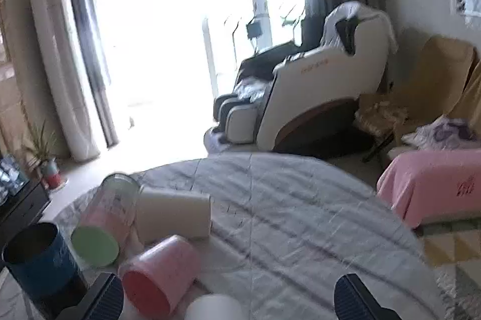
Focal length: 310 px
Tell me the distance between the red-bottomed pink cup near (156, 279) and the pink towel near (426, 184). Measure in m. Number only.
0.756
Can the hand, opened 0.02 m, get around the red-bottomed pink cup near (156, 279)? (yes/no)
No
